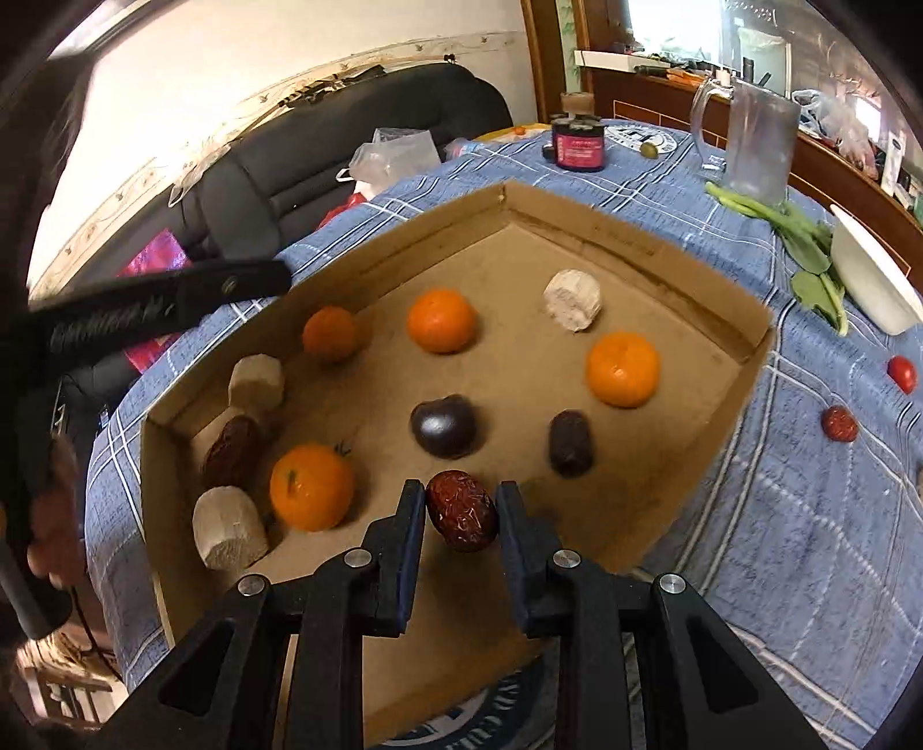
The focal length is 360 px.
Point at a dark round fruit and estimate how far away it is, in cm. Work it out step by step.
Location: (443, 425)
Edges: (413, 437), (479, 420)
Apparent size = √((479 - 413)² + (437 - 420)²) = 68 px
True size ≈ 2.7 cm
Distance from the camera = focal length · true size / apparent size = 360 · 2.7 / 68 = 14.3 cm
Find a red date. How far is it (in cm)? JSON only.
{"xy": [461, 510], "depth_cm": 11.0}
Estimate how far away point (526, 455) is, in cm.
14.4
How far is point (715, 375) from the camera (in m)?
0.148
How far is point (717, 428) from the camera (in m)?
0.113
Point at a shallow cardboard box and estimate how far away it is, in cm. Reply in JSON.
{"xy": [681, 271], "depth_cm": 15.3}
